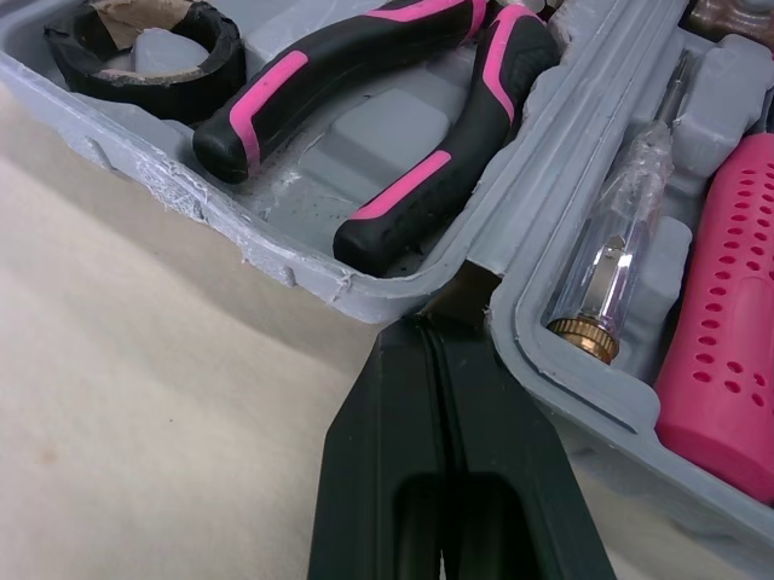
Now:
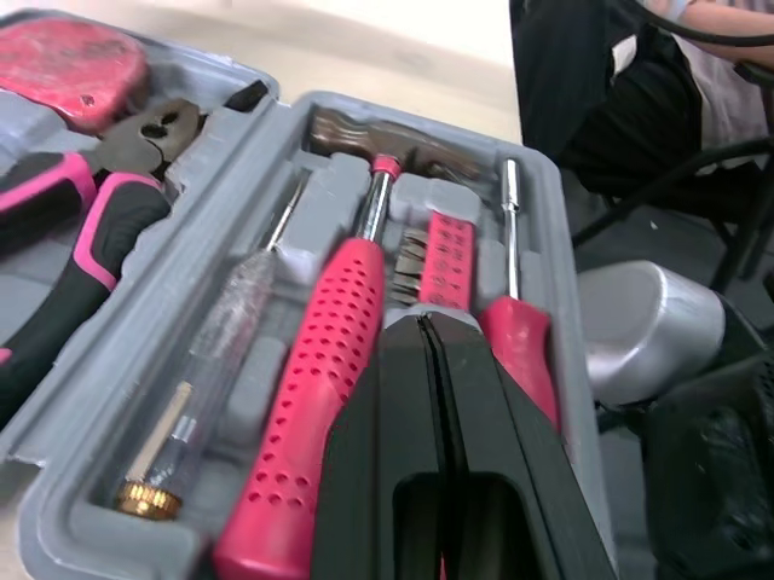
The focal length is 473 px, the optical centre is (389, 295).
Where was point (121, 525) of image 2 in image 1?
[581, 356]
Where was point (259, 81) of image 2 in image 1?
out of view
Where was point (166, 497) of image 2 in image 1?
[612, 345]
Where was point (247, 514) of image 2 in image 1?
[699, 392]
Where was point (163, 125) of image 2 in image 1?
out of view
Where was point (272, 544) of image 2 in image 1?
[738, 432]
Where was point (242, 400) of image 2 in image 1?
[655, 274]
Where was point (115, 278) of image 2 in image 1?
[526, 112]
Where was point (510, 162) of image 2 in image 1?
out of view
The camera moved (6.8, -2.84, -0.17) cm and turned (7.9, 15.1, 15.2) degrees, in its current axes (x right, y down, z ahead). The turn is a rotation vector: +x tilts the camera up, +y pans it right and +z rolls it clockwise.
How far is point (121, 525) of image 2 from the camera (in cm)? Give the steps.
Match in image 1: (581, 356)
Lens distortion: small
Without the rotation = (581, 356) rotated by (-7.9, -15.1, -15.2) degrees = (467, 382)
Disparity in x = 467 − 121 = 346 px
Pixels from centre = 467 − 389 = 78 px
Depth = (focal length × move right − pixels from centre × move ahead) / disparity = (473 × 6.8 − 78 × (-0.17)) / 346 = (3216.4 − (-13.26)) / 346 = 3229.66 / 346 = 9.3 cm
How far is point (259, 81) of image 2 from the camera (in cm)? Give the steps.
Match in image 1: out of view, so can't triangulate
Estimated depth ≈ 20.5 cm
